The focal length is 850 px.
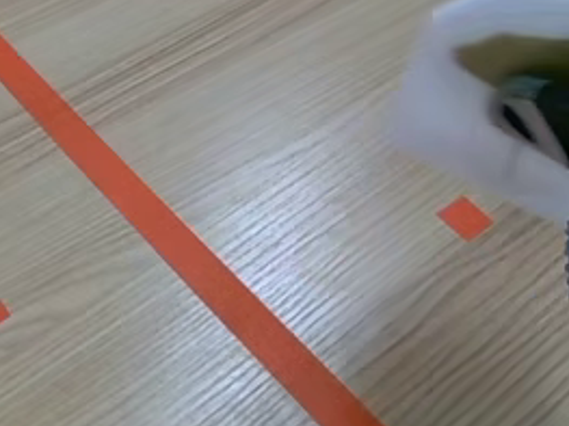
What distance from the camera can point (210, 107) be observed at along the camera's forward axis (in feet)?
1.461

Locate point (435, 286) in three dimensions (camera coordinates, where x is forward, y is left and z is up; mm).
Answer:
(389, -65, -32)

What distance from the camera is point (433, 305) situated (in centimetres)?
38.2

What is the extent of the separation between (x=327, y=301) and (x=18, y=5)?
261 mm

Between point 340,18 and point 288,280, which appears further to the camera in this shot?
point 340,18

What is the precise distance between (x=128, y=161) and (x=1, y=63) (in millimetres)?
104

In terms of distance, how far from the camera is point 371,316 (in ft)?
1.233

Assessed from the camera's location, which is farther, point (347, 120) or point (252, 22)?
point (252, 22)

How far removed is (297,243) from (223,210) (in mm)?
38

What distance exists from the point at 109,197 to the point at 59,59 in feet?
0.344

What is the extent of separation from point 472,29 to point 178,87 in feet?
0.736

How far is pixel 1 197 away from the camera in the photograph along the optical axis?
0.397m

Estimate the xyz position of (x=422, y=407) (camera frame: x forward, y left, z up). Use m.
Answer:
(0.352, -0.054, -0.077)

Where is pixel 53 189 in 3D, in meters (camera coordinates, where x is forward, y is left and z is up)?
(0.403, 0.112, 0.011)

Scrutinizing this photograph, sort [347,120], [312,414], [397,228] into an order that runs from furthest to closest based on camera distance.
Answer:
[347,120] > [397,228] > [312,414]

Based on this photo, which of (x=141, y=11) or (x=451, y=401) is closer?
(x=451, y=401)

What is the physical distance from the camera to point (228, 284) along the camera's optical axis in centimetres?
37.9

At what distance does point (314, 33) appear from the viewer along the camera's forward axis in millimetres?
487

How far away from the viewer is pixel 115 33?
0.475 m

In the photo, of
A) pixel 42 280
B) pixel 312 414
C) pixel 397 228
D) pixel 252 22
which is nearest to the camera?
pixel 312 414

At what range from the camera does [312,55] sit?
475 millimetres

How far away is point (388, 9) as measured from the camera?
0.506m

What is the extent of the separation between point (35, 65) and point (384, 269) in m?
0.218
